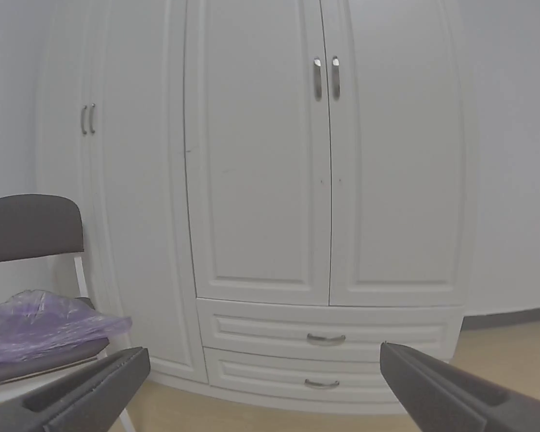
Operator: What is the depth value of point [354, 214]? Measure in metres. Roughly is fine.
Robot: About 0.62 m
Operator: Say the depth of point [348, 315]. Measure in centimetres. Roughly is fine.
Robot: About 65 cm
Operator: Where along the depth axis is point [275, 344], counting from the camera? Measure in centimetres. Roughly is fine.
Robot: About 70 cm
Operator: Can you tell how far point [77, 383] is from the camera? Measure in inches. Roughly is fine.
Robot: About 2 in
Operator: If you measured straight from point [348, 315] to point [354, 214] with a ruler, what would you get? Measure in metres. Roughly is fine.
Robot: About 0.28 m
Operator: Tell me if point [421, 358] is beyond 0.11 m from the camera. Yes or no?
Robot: No
